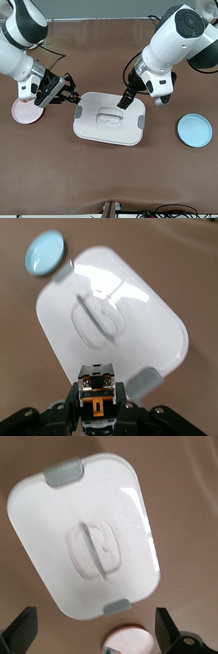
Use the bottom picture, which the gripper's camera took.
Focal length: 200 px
Q1. I want to know how far the pink plate at pixel (129, 640) is from the camera. Answer in a sentence.
A1. The depth is 71.4 centimetres.

Q2. Give the depth of the surface at (108, 516) relative to the camera. Answer in a sentence.
A2. It's about 37.1 centimetres away.

Q3. Identify whichever of the white box at pixel (45, 540) and the surface at (157, 606) lies farther from the camera. Answer in a sentence.
A3. The more distant is the surface at (157, 606).

Q4. Estimate the distance from the camera to the surface at (217, 602). Tell me briefly.
A4. Close to 73.9 centimetres.

